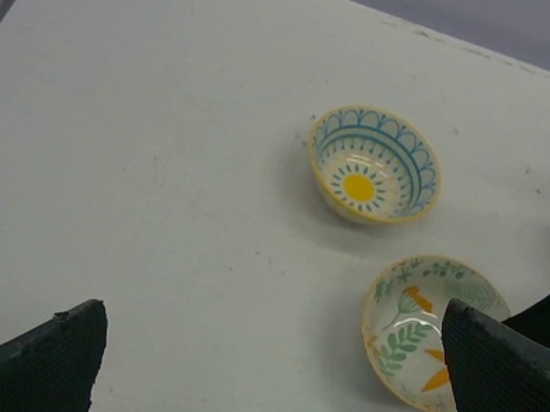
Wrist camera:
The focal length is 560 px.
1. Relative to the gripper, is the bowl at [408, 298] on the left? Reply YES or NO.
NO
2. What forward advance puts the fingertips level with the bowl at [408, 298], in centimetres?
~18.9cm
